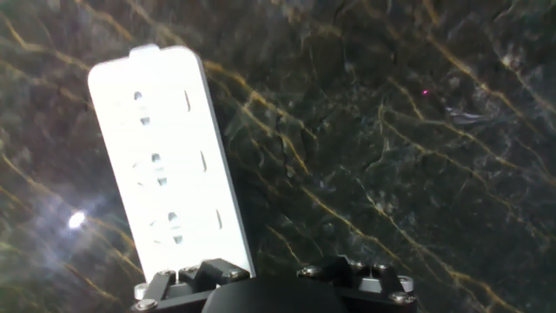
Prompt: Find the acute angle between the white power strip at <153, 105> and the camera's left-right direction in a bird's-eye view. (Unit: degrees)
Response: 77°

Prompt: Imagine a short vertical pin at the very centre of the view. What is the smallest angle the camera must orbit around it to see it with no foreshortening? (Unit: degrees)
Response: 81°

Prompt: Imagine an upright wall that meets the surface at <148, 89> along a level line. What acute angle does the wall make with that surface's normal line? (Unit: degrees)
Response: 0°

